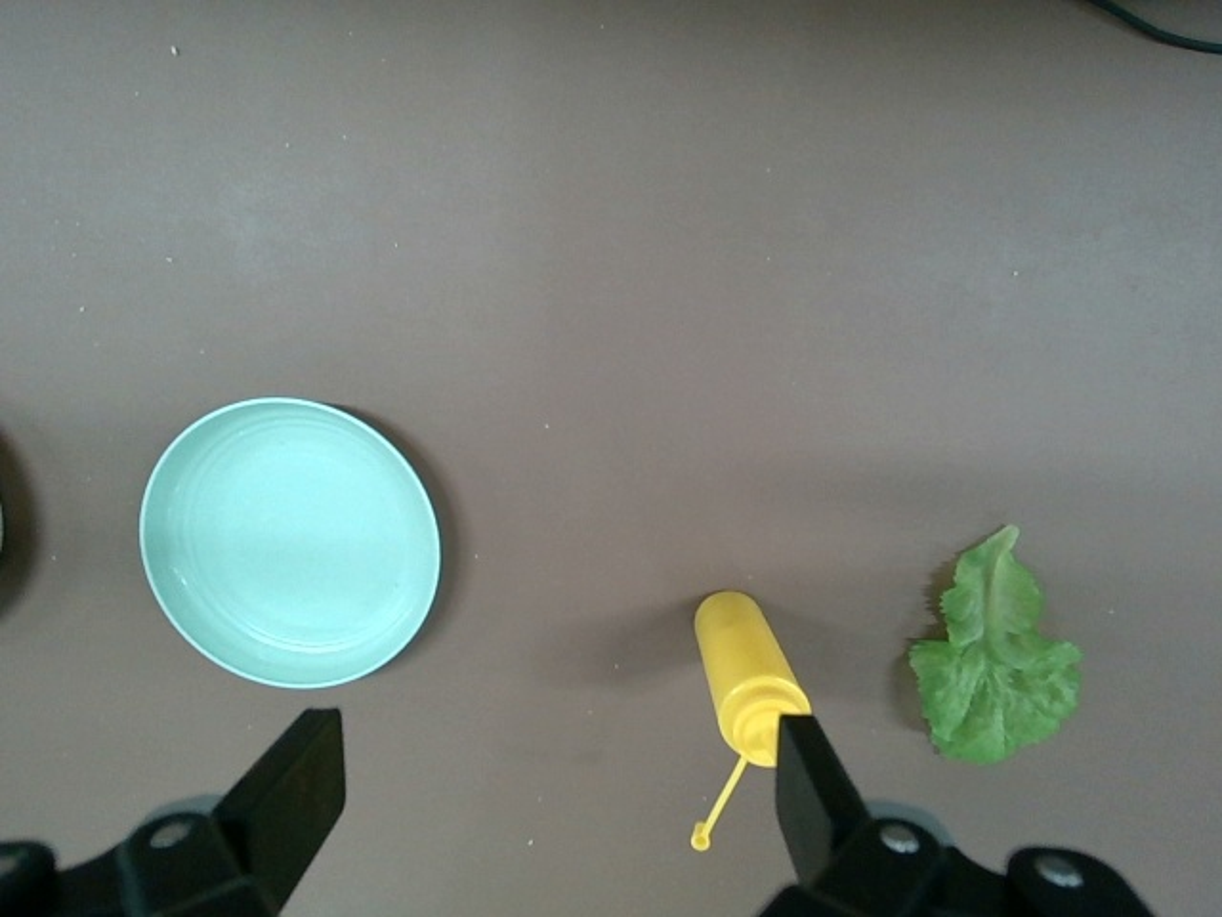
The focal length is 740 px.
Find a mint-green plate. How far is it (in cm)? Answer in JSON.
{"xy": [291, 545], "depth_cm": 50.3}
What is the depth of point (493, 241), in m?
0.470
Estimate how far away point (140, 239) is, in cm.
47.3
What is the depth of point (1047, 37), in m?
0.444
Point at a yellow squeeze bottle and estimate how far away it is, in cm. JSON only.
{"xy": [753, 686], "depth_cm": 37.9}
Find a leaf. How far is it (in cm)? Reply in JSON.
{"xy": [995, 682], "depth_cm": 50.8}
